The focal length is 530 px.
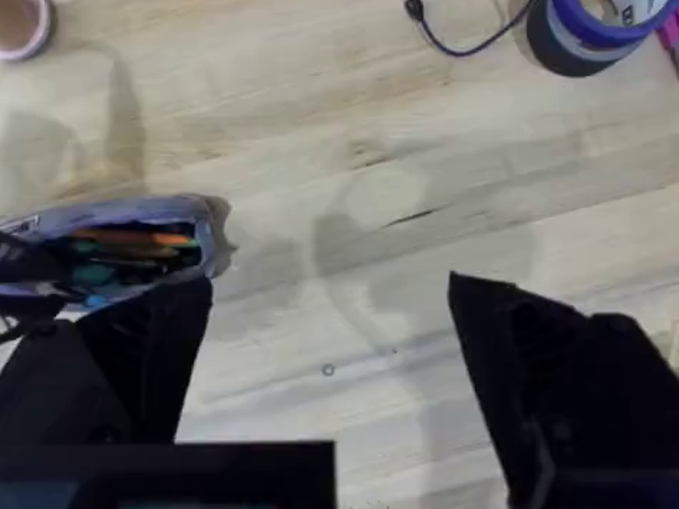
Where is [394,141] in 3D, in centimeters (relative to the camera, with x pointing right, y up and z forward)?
(5.1, 10.7, 49.6)

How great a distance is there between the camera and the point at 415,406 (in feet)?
1.66

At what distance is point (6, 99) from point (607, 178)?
57.8 cm

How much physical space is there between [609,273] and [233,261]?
355mm

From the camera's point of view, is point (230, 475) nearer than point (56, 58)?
Yes

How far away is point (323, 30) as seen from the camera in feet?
1.61

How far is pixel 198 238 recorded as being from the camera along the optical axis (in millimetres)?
458

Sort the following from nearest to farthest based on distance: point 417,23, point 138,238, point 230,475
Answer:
point 230,475
point 138,238
point 417,23

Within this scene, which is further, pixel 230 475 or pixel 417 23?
pixel 417 23

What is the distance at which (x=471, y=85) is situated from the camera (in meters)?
0.49

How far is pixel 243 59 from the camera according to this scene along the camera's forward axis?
1.620ft

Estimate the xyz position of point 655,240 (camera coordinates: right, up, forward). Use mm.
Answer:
(295, 14, 498)

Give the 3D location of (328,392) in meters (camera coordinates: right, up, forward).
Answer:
(-0.011, -0.133, 0.507)

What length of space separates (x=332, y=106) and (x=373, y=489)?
370mm

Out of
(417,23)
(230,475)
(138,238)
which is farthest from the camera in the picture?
(417,23)

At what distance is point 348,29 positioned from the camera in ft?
1.61

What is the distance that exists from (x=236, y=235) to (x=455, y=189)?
0.699 ft

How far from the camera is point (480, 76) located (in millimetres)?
493

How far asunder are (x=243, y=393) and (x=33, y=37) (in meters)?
0.39

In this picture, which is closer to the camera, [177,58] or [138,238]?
[138,238]

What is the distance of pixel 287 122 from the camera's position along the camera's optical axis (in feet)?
1.63

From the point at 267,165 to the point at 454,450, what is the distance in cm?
32.7

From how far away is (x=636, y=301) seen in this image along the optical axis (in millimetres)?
501
